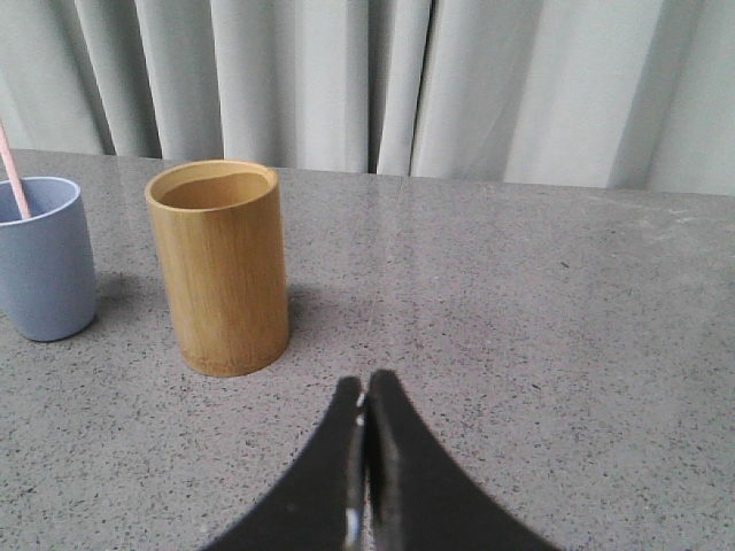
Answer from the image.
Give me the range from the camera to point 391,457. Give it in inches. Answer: about 3.2 in
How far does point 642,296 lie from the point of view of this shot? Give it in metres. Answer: about 0.480 m
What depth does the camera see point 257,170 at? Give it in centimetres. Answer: about 38.4 cm
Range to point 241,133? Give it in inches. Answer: about 28.1 in
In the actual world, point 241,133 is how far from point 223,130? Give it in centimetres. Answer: about 2.7 cm
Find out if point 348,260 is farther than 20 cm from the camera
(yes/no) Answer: yes
